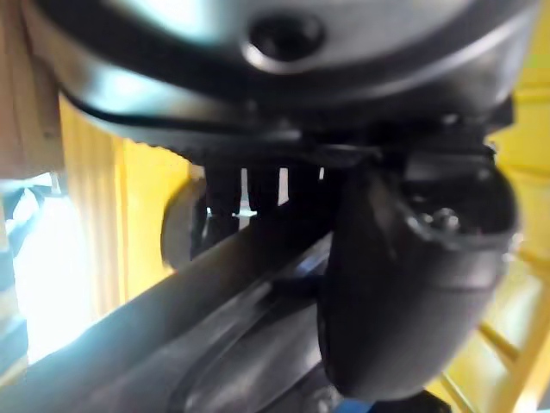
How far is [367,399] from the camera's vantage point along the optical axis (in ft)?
0.199

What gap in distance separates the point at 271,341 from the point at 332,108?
0.207 feet

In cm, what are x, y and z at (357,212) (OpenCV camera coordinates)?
(1.7, 0.1, 5.0)

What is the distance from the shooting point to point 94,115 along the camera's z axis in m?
0.057

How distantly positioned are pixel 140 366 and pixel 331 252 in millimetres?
50

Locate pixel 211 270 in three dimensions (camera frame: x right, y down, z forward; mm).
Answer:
(-18, 18, 72)

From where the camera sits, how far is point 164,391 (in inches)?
2.35

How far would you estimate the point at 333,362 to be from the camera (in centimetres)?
6.5

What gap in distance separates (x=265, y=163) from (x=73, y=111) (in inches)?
11.12

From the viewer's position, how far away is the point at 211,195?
11.3cm

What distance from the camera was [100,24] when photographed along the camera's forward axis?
0.042 metres

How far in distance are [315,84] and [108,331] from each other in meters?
0.070

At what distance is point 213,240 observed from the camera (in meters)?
0.115

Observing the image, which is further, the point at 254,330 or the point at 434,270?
the point at 254,330

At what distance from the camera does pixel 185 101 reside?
49mm

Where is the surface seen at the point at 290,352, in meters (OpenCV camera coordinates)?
(0.005, 0.044, 0.076)

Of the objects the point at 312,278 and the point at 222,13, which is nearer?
the point at 222,13

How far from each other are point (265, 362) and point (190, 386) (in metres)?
0.021

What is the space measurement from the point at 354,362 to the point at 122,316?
2.25 inches

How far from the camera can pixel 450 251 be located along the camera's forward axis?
0.039 m

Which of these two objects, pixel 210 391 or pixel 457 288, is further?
pixel 210 391
